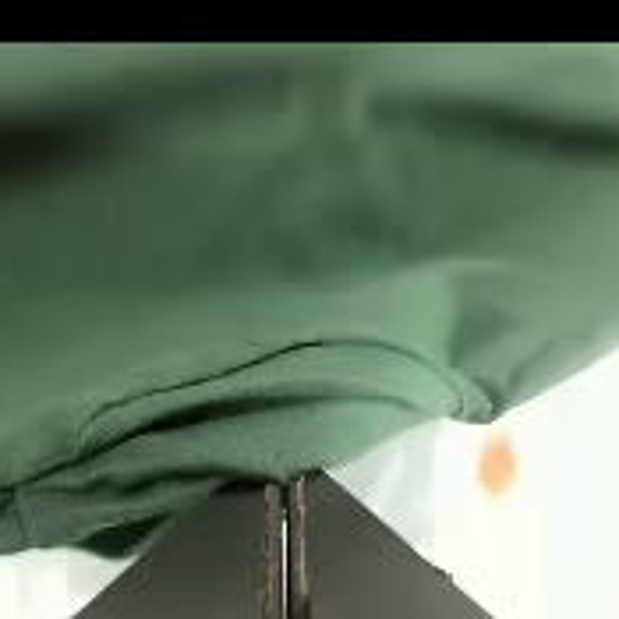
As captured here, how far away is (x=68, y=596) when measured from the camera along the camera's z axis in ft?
1.037

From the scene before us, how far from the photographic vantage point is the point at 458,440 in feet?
1.538

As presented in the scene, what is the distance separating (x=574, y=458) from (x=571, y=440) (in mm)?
12

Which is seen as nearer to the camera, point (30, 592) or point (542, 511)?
point (30, 592)

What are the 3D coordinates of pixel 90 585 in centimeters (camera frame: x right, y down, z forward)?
(-8.4, 10.6, 32.1)

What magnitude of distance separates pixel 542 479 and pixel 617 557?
0.338 ft

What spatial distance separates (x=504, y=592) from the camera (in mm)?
488

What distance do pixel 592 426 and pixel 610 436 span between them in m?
0.023

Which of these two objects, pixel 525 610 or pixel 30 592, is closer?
pixel 30 592

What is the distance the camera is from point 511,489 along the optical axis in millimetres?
498

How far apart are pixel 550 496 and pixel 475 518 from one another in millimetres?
71

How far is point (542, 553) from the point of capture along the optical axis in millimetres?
515

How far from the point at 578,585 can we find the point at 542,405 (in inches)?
4.82

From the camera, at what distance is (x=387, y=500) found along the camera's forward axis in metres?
0.431

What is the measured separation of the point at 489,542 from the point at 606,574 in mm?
128

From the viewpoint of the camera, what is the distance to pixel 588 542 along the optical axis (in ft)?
1.796

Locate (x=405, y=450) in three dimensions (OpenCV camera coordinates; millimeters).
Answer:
(50, 74, 441)

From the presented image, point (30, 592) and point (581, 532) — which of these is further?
point (581, 532)

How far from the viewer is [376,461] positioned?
427 mm

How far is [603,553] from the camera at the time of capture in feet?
1.827

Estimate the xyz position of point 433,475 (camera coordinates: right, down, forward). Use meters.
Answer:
(0.067, 0.089, 0.455)
